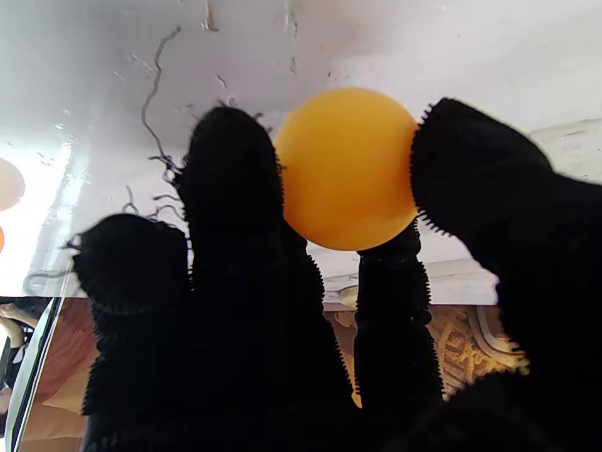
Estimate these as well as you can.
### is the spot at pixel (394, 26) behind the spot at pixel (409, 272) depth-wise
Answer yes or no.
no

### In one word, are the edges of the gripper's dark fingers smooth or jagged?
Jagged

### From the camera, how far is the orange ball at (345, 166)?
94 mm

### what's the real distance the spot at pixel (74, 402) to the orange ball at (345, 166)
701 mm

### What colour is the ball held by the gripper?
Yellowish orange

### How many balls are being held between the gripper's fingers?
The fingers are holding one ball.

